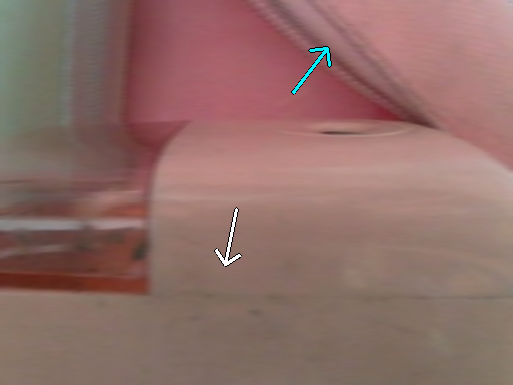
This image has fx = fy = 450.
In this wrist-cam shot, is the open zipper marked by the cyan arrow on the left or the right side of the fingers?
right
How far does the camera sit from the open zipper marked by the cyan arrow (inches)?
4 in
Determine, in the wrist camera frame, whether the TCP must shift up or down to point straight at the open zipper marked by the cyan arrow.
up
